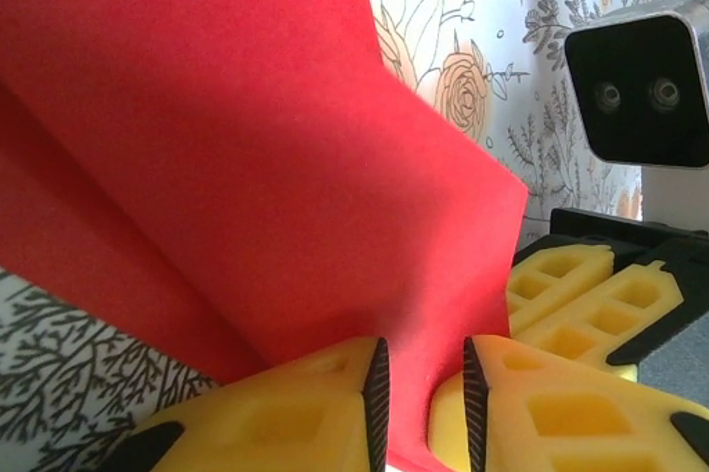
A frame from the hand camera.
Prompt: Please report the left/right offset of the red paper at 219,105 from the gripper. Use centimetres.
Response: Measured sideways from the fingers, the position of the red paper at 219,105 is 2.7 cm to the left.

